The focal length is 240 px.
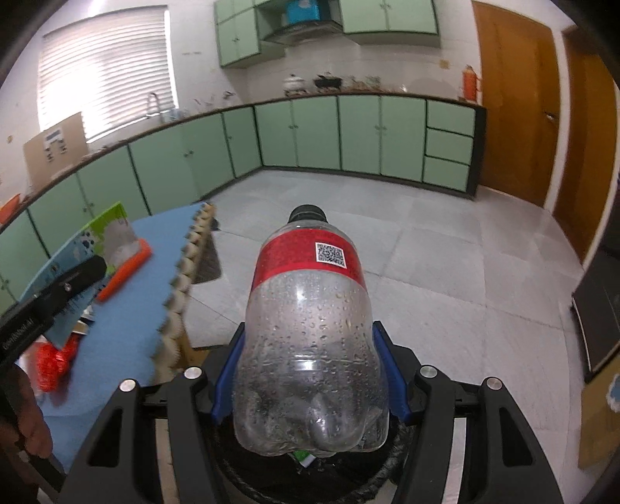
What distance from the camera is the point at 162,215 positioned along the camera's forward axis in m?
0.479

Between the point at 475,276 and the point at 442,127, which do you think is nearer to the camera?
the point at 475,276

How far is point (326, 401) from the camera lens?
70mm

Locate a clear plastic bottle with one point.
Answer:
(310, 334)

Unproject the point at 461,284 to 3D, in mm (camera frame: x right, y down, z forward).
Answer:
(674, 92, 909)

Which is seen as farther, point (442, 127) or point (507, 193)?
point (507, 193)

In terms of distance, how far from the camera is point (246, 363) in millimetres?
84

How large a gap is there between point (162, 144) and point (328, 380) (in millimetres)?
1966

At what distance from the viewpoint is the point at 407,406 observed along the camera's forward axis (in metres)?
0.063

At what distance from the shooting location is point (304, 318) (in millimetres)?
90

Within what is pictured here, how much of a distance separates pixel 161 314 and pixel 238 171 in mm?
2239

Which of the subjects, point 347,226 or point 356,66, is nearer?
point 347,226

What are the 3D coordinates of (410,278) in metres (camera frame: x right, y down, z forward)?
(0.435, 0.065, 0.976)

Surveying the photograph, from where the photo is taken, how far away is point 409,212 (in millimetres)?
1443

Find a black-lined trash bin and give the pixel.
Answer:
[310, 481]

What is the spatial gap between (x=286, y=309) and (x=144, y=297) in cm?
27.6

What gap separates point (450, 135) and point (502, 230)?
0.788 meters

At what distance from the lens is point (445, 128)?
1.350 m

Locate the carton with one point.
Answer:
(88, 247)

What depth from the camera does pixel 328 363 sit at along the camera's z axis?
8.0 cm
